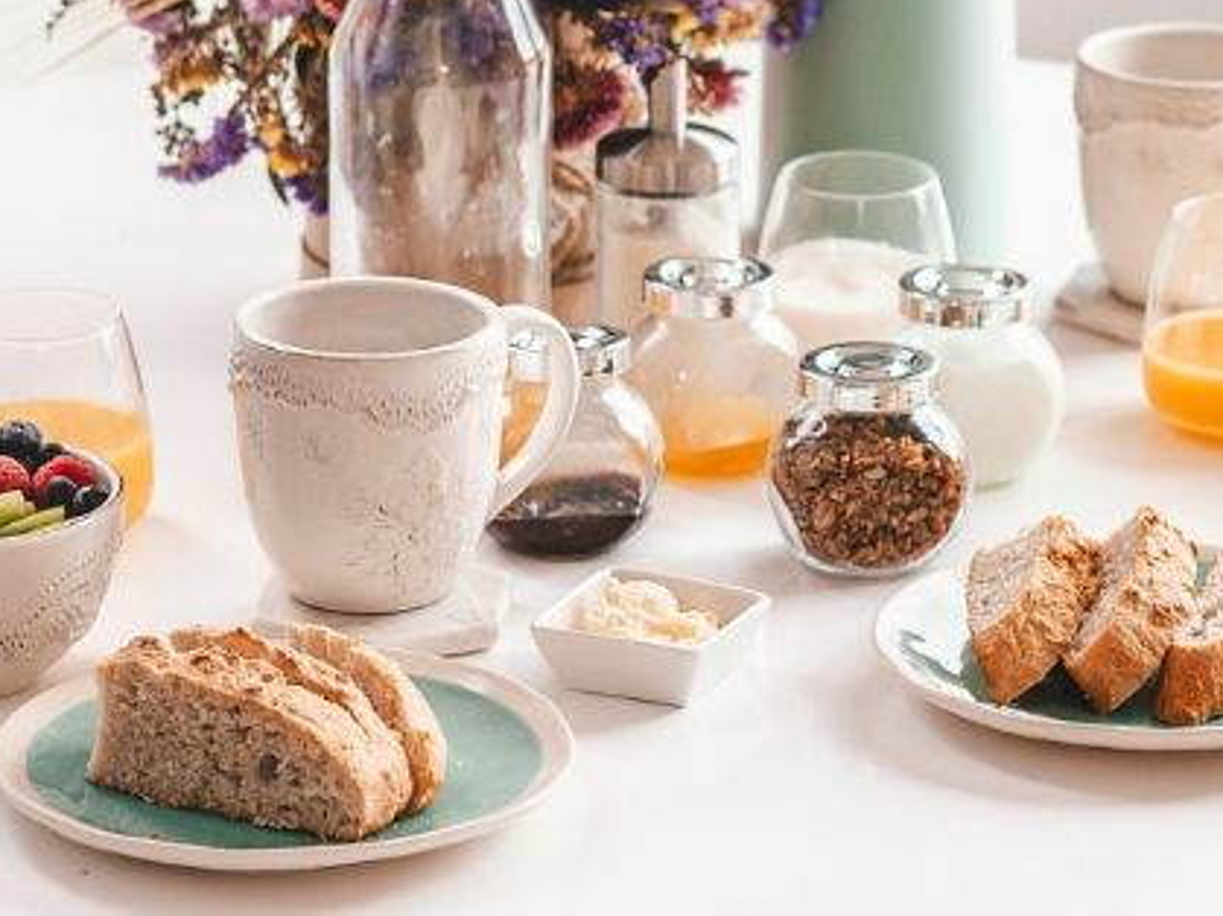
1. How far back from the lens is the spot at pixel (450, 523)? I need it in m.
Around 1.80m
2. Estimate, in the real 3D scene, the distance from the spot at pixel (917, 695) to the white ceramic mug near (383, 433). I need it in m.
Around 0.22m
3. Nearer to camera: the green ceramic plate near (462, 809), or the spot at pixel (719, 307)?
The green ceramic plate near (462, 809)
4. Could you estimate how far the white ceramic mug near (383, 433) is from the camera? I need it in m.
Around 1.77m
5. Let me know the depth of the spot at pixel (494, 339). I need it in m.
Around 1.79m
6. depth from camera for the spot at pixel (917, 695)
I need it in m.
Around 1.74m
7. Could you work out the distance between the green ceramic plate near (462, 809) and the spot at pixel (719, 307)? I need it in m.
Around 0.32m
